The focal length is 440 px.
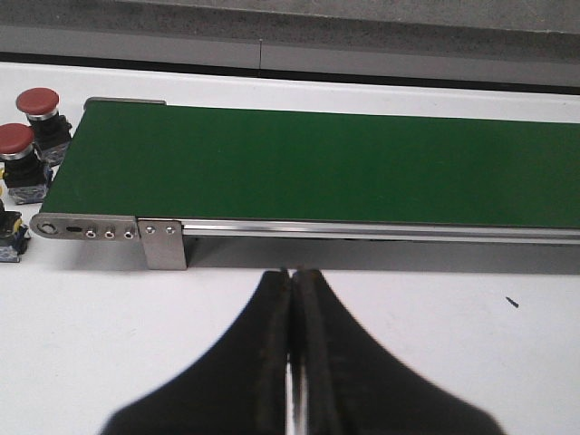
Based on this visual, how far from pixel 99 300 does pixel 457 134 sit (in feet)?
1.23

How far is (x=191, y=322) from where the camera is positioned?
37.1 cm

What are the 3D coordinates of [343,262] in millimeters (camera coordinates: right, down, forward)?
(51, 62, 425)

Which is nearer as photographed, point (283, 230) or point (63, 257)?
point (283, 230)

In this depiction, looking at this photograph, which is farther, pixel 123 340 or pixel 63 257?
pixel 63 257

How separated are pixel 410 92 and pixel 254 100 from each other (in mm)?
224

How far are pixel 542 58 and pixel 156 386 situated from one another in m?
0.62

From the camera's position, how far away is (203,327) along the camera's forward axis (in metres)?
0.37

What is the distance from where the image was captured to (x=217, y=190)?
38.0 centimetres

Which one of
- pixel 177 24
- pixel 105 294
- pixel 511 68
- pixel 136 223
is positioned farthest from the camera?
pixel 511 68

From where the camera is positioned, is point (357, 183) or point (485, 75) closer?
point (357, 183)

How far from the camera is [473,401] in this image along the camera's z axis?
35.0 cm

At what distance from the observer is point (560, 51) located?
601 millimetres

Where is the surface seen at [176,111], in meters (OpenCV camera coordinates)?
(-0.115, -0.086, 0.447)

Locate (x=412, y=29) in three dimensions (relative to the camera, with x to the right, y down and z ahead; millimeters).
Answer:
(155, -214, 570)

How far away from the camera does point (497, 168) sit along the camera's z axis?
431mm

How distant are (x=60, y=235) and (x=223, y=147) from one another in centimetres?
15.5

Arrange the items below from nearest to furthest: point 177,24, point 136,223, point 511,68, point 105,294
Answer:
point 136,223, point 105,294, point 177,24, point 511,68

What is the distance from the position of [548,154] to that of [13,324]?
510mm

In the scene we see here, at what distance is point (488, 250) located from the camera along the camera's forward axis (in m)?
0.45

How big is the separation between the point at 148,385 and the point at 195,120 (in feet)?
0.79

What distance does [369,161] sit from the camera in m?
0.42

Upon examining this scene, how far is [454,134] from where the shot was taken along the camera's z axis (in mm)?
460
